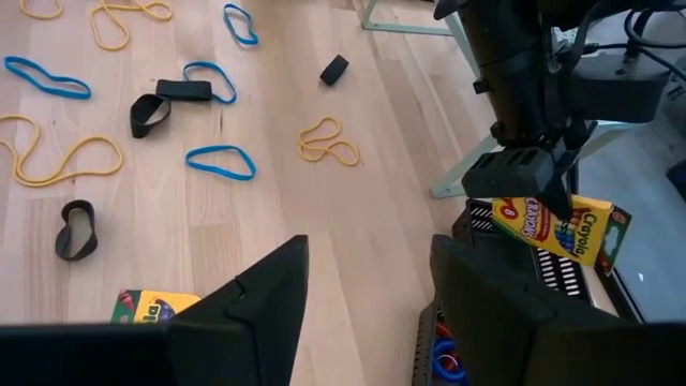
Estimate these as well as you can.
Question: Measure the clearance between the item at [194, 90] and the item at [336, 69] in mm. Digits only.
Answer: 146

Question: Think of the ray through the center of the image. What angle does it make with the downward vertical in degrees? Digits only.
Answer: 33

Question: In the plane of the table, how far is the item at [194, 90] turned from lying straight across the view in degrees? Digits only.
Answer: 10

